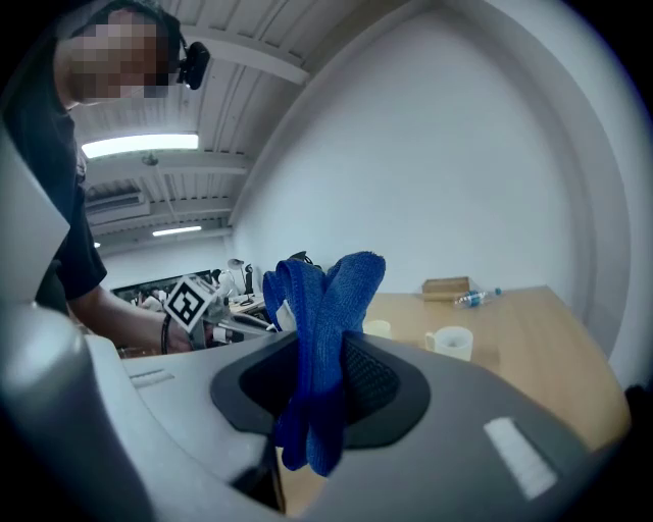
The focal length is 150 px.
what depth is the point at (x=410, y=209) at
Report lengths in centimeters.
74.5
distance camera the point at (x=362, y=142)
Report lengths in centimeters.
83.7
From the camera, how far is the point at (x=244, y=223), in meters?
2.852
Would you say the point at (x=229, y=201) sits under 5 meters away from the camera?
yes
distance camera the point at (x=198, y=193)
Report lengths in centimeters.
260.9
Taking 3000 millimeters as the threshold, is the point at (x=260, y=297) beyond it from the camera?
no
